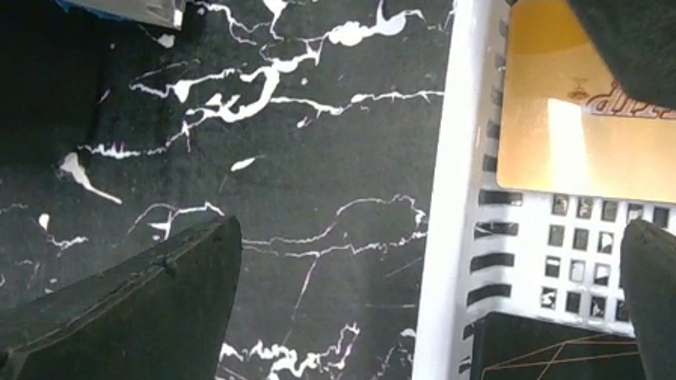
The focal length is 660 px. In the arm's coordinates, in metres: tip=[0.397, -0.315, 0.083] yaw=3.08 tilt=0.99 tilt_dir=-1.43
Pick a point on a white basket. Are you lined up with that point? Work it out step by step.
White basket: at (491, 264)
Spot straight below the gripper: (451, 232)
Error right in the image ≈ 0.003 m
Error up in the image ≈ -0.011 m
Image right, in the arm's axes = (cos(yaw), sin(yaw)) = (cos(3.08), sin(3.08)) = (-0.998, 0.062)
Image up, in the arm's axes = (-sin(yaw), cos(yaw)) = (-0.062, -0.998)
Move = error right · image right + error up · image up = 0.003 · (-0.998, 0.062) + (-0.011) · (-0.062, -0.998) = (-0.002, 0.011) m
Goal = tip + move = (0.397, -0.315) + (-0.002, 0.011) = (0.395, -0.304) m
Distance to move = √((-0.002)² + 0.011²) = 0.011 m
Lined up (within 0.02 m)? 0.011 < 0.02, so yes
